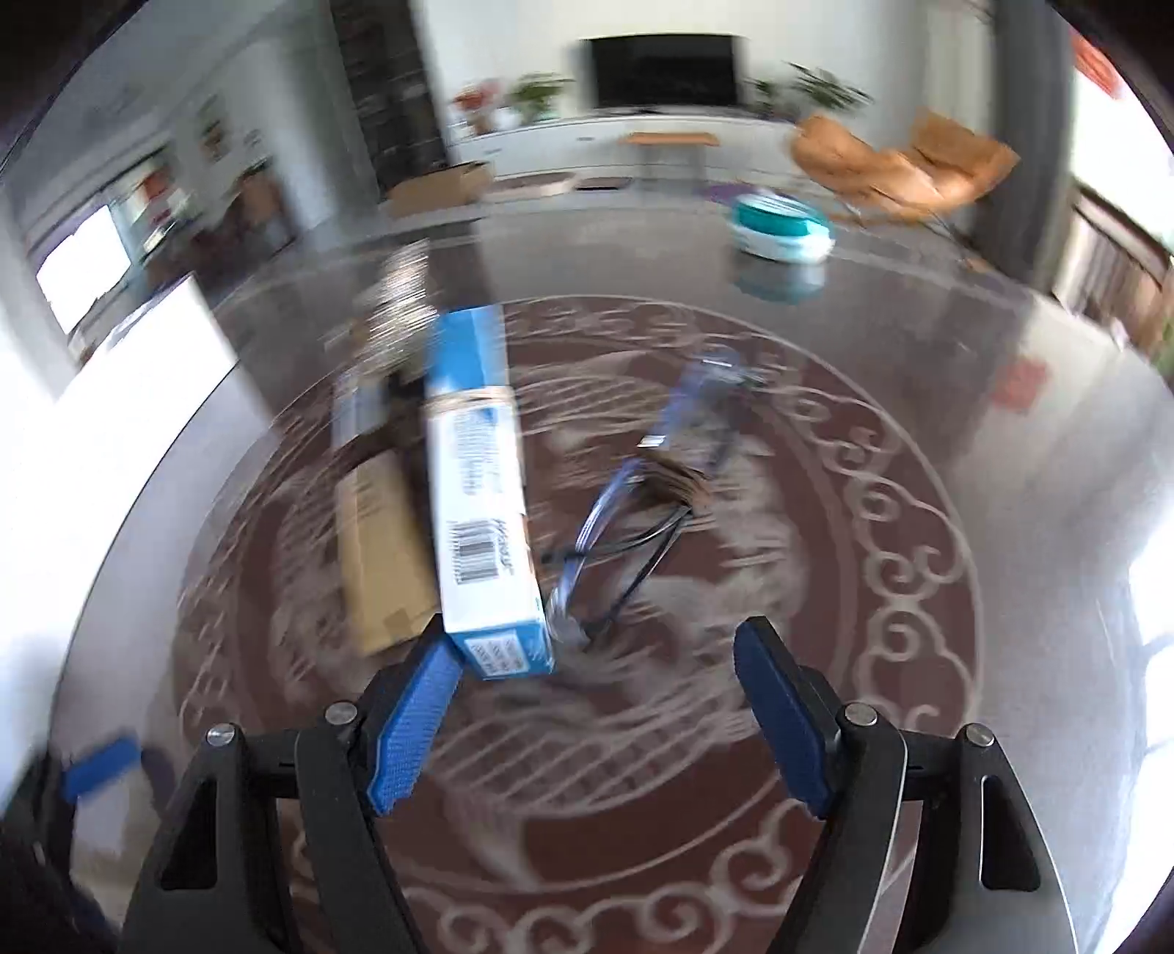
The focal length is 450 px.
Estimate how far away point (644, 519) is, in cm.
14.6
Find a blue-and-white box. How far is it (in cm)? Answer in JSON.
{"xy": [491, 604], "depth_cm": 10.5}
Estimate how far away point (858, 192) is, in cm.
109.5
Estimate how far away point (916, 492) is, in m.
0.137
